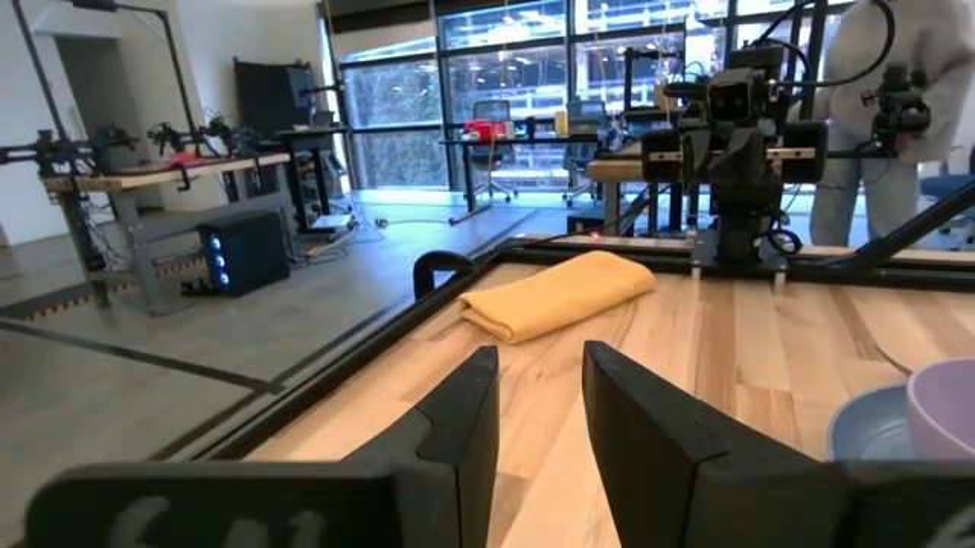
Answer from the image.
Prompt: L/R offset to the plate at (869, 436) from the tips?
[A] 25.4 cm to the right
[B] 25.4 cm to the left
Response: A

Prompt: L/R offset to the bowl at (939, 385) from the tips?
[A] 26.6 cm to the left
[B] 26.6 cm to the right
Response: B

Prompt: How far must you still advance to be level with the plate at (869, 436)?
[A] 19.0 cm
[B] 76.6 cm
[C] 38.1 cm
Response: A

